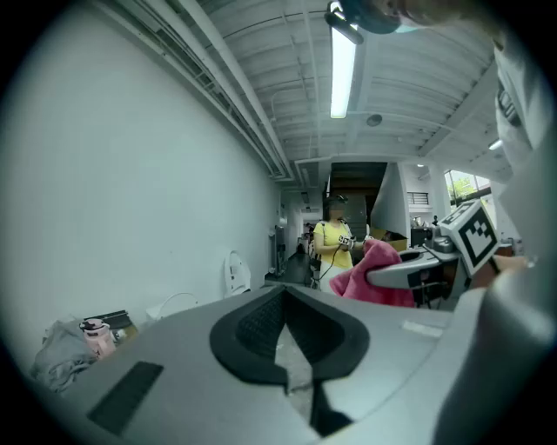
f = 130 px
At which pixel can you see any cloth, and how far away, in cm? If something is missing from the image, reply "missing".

(x=355, y=282), 18.1 centimeters

